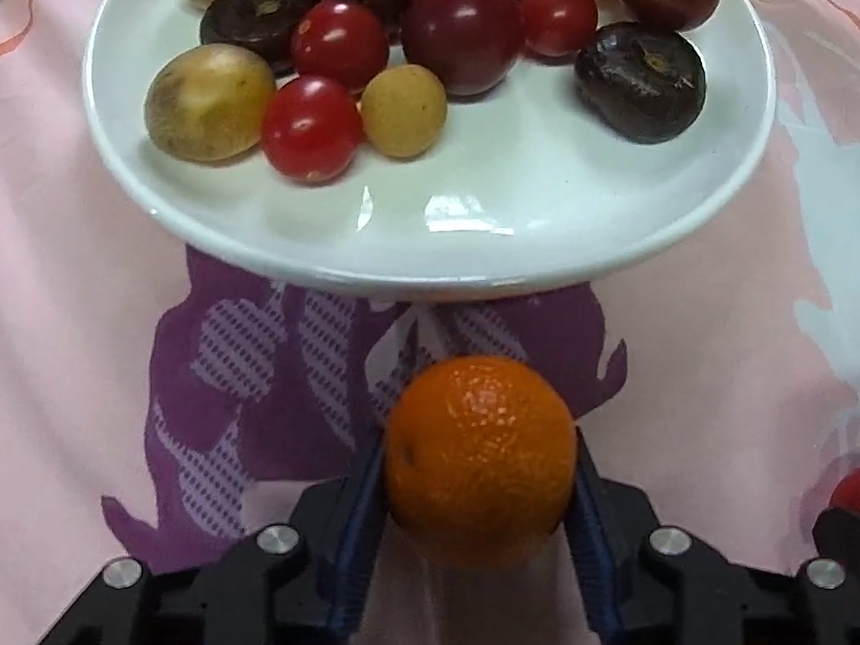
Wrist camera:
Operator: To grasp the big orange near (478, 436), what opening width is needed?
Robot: To fit around the big orange near (478, 436), the fingers should spread 3.6 centimetres.
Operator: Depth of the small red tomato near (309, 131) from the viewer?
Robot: Seen from the camera, the small red tomato near (309, 131) lies at a depth of 13.3 centimetres.
